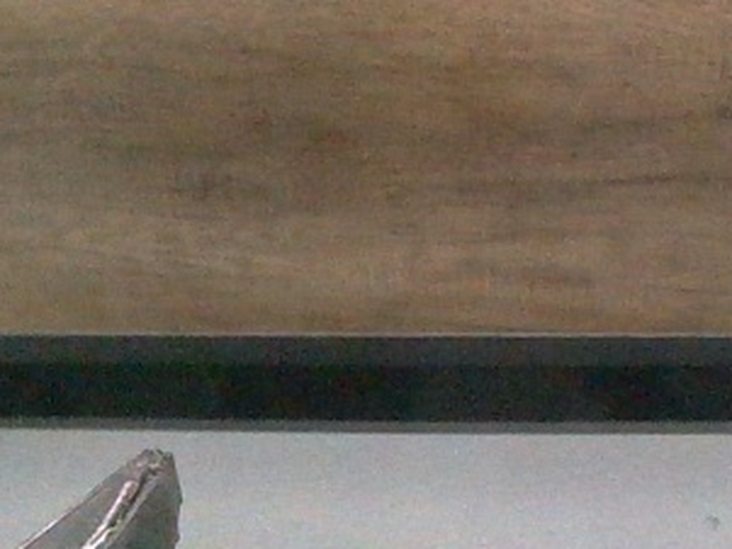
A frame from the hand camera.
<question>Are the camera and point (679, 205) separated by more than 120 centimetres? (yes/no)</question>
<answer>no</answer>
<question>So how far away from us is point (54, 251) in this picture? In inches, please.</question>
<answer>32.3 inches</answer>
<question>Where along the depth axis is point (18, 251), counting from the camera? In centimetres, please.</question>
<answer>82.5 centimetres</answer>
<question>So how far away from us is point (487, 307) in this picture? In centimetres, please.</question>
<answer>80.0 centimetres</answer>
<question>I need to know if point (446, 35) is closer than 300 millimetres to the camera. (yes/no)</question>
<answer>no</answer>
